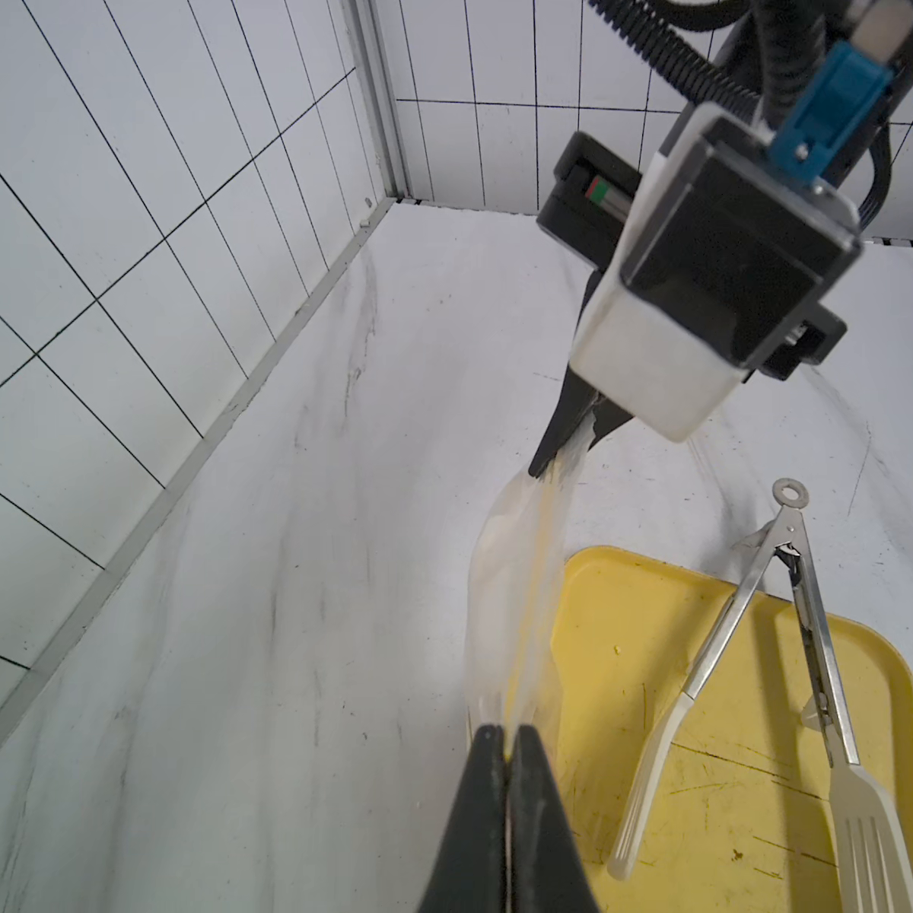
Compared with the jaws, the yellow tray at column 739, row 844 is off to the right.
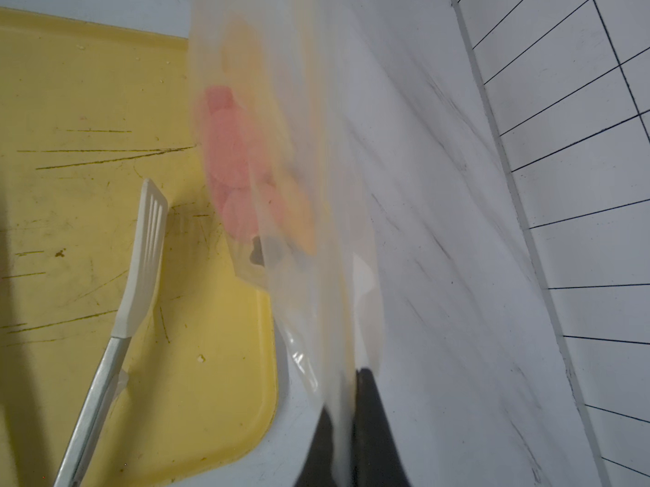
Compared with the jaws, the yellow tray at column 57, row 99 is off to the left.
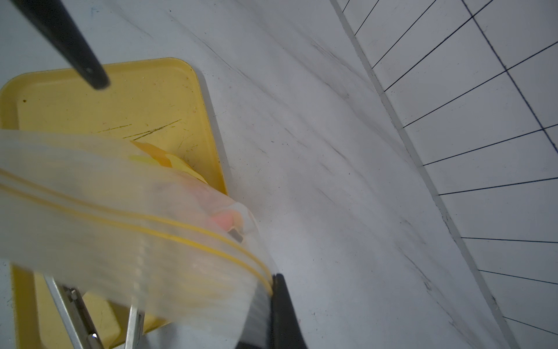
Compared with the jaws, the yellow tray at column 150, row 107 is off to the left.
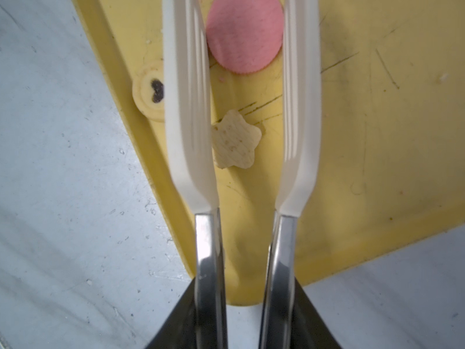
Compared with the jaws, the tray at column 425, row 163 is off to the right.
